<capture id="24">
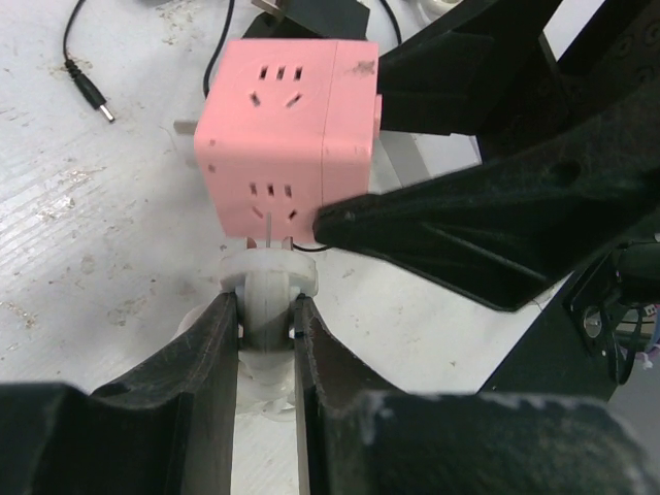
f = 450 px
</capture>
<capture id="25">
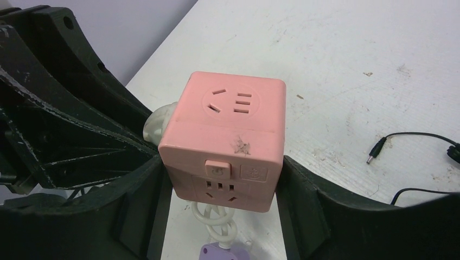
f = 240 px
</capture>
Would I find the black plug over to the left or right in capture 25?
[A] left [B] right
[B] right
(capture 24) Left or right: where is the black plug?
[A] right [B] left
[B] left
